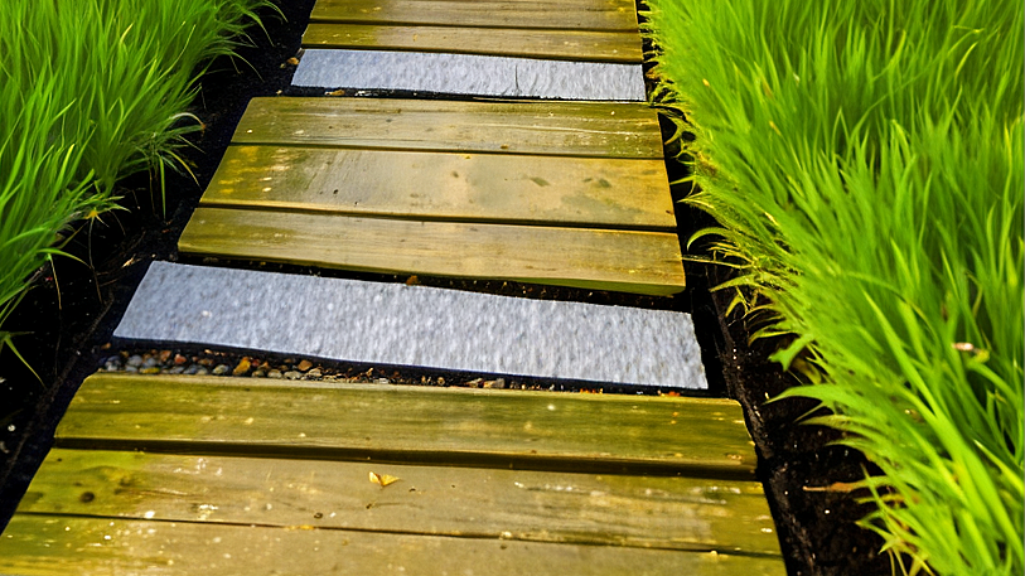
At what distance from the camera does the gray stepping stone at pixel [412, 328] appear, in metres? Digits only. 1.596
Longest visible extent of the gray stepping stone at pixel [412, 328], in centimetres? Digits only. 80.0
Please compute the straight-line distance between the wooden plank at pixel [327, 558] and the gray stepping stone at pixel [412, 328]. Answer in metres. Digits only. 0.384
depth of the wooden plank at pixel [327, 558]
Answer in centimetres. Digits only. 128.6
